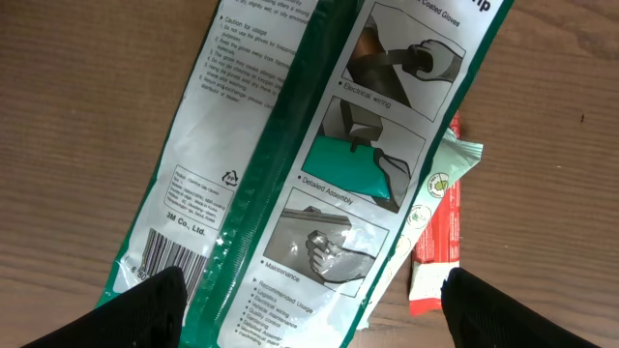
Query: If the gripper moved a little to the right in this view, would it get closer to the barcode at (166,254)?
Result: no
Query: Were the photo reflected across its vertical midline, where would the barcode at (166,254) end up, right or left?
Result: right
